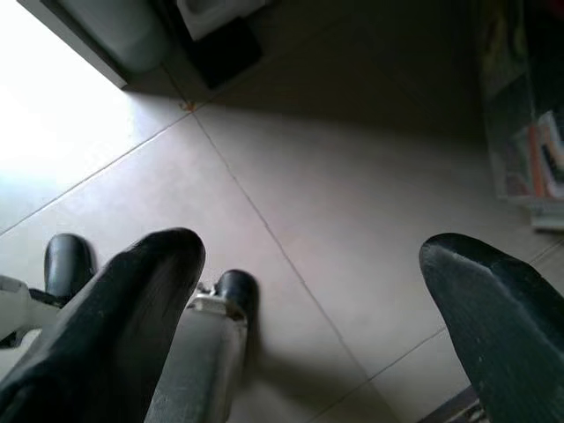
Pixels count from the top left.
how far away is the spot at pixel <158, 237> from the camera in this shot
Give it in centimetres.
about 8.5 cm
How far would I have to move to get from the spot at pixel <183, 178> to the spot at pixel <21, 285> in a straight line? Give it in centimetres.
about 29.6 cm
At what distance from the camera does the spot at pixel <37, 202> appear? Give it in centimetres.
about 64.2 cm
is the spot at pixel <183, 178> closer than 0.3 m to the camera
no
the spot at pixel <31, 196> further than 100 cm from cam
no
